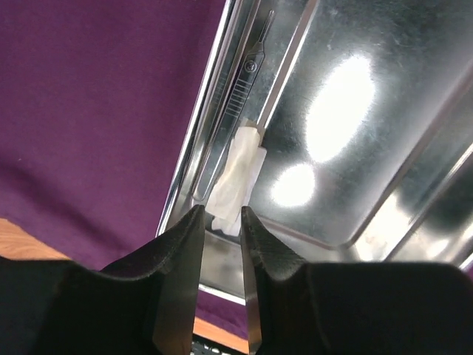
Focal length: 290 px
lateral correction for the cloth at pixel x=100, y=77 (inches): 3.0 left
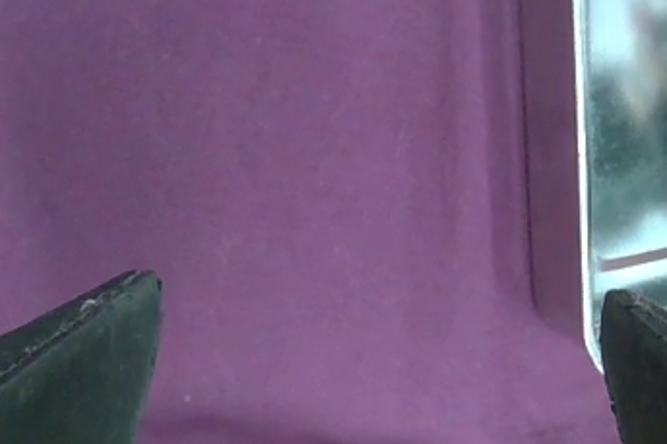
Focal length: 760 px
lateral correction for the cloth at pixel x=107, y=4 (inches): 3.5 left
